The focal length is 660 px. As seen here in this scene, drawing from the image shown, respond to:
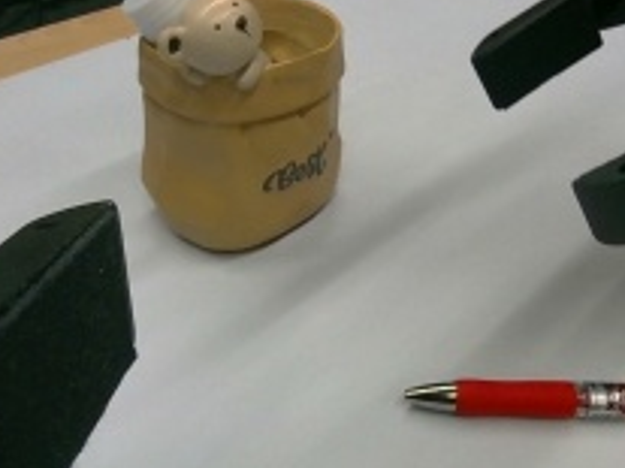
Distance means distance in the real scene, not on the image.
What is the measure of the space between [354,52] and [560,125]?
0.458 ft

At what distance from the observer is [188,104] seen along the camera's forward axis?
0.765ft

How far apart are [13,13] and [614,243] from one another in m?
2.276

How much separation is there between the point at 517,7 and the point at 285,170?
30.6 cm

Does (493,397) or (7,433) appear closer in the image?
(7,433)

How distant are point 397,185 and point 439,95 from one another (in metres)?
0.093

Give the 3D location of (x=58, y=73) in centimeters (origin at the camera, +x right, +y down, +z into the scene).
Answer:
(-14.8, -9.3, 39.8)

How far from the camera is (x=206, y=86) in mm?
226

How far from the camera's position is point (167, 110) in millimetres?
241

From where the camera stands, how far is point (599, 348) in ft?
0.750

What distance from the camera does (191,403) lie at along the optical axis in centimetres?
21.7

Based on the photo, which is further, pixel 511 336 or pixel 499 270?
pixel 499 270

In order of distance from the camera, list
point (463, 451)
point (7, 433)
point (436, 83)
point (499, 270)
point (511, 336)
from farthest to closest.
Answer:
1. point (436, 83)
2. point (499, 270)
3. point (511, 336)
4. point (463, 451)
5. point (7, 433)

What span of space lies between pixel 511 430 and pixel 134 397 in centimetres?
12.4

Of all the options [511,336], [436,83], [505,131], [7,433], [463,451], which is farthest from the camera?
[436,83]

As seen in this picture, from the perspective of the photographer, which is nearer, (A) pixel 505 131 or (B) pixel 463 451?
(B) pixel 463 451

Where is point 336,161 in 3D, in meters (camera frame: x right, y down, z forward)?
(0.011, -0.031, 0.286)

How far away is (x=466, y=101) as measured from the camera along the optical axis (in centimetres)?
37.0

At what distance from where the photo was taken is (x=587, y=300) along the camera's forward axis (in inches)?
9.73

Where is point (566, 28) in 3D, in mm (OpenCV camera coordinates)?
(82, -66, 210)

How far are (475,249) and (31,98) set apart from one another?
0.259 meters

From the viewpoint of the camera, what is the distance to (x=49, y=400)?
82mm

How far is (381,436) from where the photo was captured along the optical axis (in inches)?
8.06
